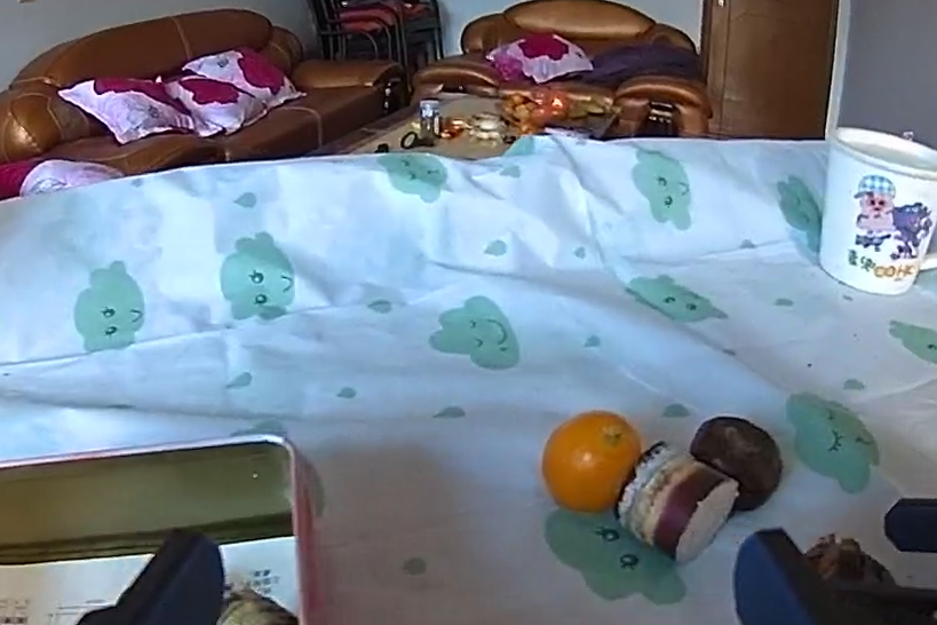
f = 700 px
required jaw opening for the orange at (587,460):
31 millimeters
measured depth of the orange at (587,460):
235 millimeters
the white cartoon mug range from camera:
384 millimeters
